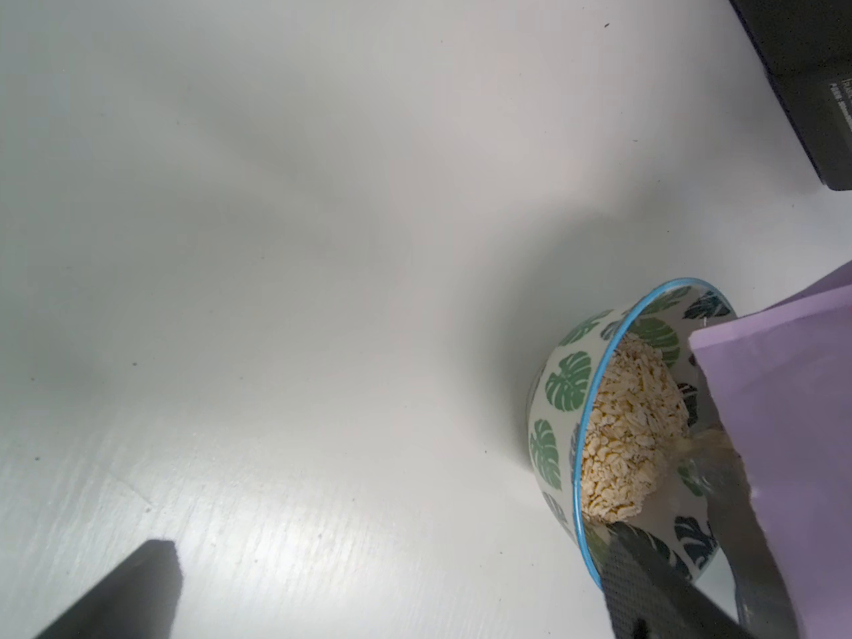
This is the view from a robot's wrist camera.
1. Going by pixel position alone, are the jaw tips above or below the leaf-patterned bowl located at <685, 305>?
Below
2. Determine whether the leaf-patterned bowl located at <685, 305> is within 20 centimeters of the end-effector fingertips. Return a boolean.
True
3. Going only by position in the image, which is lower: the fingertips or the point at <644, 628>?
The point at <644, 628>
